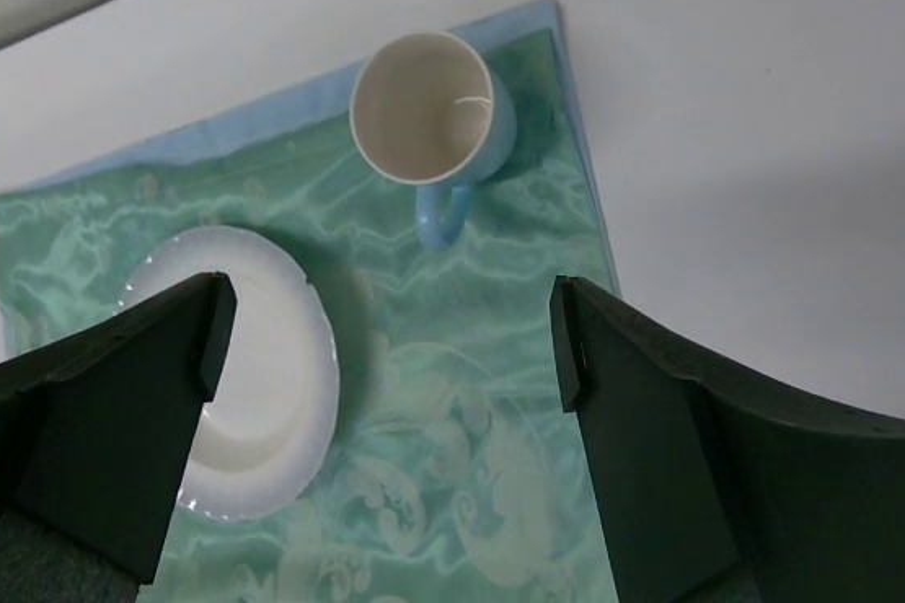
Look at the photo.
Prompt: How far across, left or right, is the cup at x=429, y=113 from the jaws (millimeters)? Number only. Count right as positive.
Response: +14

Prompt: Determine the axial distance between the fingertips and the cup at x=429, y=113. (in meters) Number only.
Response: 0.230

